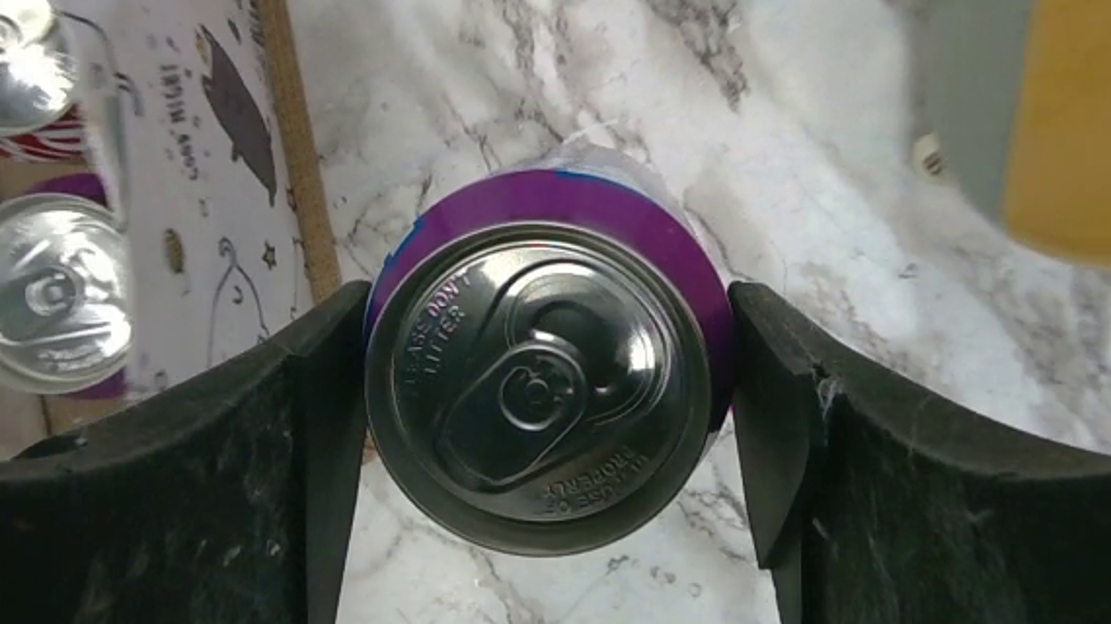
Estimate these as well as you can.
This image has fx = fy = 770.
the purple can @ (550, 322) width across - 61mm
